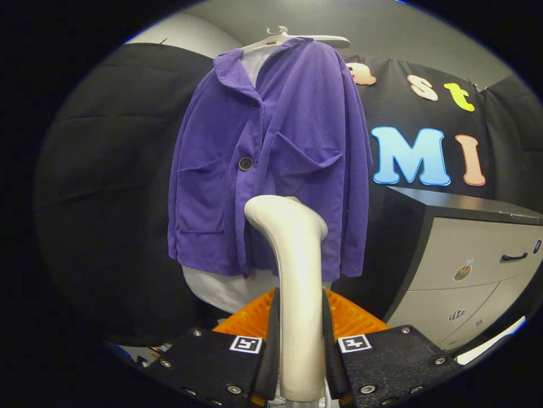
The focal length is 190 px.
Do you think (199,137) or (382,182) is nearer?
(199,137)

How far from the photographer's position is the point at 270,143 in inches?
9.61

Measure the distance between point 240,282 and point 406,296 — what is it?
287 mm

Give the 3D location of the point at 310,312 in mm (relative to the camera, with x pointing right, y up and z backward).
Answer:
(23, -81, -100)

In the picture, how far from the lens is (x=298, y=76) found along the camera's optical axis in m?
0.25

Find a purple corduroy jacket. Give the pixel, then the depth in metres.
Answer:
[271, 158], 0.250 metres

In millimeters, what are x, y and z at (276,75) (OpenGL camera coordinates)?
(-4, 274, -264)

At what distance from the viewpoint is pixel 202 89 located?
0.32 metres

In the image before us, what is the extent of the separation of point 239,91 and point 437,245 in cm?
41.6

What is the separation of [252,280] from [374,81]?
111.6 centimetres

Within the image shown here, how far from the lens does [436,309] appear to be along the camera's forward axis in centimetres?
17.9

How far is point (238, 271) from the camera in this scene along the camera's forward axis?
0.917 ft

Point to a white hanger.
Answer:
(327, 40)

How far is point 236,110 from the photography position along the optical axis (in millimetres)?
277

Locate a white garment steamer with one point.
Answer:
(297, 272)

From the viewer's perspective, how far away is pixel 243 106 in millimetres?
270

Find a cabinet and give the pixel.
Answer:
[469,266]

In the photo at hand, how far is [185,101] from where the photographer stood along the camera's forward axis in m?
0.83

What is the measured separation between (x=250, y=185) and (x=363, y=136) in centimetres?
20.5

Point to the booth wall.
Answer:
(102, 170)

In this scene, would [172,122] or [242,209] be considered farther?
[172,122]

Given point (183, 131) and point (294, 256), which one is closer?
point (294, 256)
